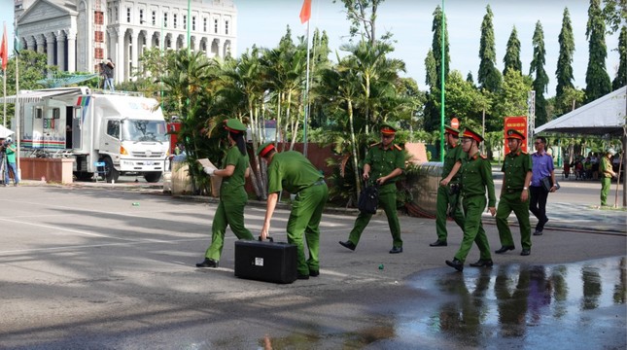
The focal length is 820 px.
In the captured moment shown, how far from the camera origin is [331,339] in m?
6.68

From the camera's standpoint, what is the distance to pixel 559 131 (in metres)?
40.2

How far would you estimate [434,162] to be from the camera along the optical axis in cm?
1892

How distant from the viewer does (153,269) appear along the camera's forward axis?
1035cm

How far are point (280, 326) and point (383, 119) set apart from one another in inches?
481

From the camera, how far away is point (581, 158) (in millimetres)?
48656

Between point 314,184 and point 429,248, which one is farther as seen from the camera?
point 429,248

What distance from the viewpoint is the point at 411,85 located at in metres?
26.5

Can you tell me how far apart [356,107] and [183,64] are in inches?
246

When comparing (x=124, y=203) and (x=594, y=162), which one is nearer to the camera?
(x=124, y=203)

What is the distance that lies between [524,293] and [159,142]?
26206 mm

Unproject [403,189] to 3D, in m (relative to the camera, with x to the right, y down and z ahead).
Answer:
(2.09, 0.33, 18.84)

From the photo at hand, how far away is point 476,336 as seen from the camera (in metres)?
6.86

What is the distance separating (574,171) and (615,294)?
4159cm

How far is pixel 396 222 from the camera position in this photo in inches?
477

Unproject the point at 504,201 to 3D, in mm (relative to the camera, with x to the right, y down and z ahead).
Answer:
(2871, 403, 12281)

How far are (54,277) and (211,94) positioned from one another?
1337cm

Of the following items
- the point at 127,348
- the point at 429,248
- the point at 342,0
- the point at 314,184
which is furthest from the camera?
the point at 342,0

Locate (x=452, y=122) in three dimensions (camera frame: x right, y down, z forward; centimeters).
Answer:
(560, -213, 3281)

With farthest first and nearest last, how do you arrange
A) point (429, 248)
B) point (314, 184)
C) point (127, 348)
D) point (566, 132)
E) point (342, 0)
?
point (566, 132)
point (342, 0)
point (429, 248)
point (314, 184)
point (127, 348)

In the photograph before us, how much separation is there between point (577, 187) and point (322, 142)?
1957 cm

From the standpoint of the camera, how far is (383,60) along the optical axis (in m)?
18.8

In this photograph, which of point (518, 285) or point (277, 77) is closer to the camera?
point (518, 285)
